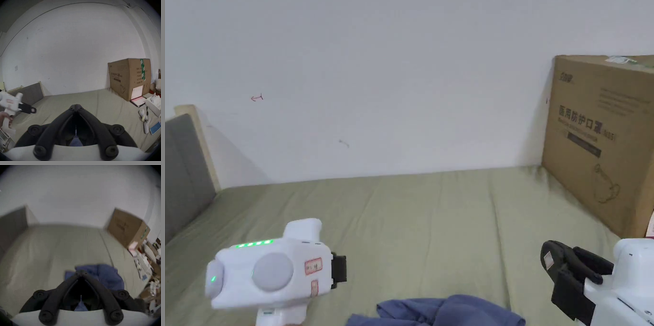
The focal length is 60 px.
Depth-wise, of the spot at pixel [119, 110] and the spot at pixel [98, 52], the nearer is the spot at pixel [119, 110].
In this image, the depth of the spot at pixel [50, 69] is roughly forty-five inches.
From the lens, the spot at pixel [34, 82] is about forty-eight inches away.
